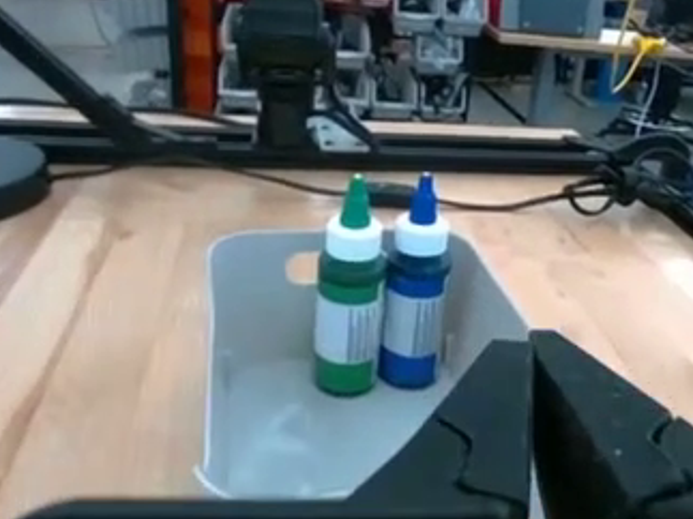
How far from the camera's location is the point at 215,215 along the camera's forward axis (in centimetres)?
59.8

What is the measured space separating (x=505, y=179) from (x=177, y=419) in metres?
0.446

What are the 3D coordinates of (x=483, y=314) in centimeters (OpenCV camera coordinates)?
(7.0, 2.8, 34.9)

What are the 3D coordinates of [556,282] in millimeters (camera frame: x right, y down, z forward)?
(160, 17, 512)

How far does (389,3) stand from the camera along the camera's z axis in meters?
2.117

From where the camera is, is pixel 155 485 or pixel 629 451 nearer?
pixel 629 451

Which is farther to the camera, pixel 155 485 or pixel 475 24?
pixel 475 24

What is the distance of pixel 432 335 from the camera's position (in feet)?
1.209

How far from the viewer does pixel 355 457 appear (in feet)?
1.118

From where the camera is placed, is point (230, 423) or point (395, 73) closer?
point (230, 423)

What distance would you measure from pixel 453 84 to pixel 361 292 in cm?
200.9

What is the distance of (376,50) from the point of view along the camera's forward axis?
7.388ft

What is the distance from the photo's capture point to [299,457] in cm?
34.1

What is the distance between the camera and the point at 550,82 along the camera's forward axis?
238.4cm

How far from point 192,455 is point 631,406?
0.986 ft

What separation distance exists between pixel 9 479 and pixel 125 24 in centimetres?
253.8

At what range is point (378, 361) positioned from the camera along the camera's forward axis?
377 mm

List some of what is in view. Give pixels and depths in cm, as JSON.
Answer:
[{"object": "blue bottle", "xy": [413, 312], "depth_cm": 35.9}, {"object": "green bottle", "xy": [344, 314], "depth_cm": 35.0}]
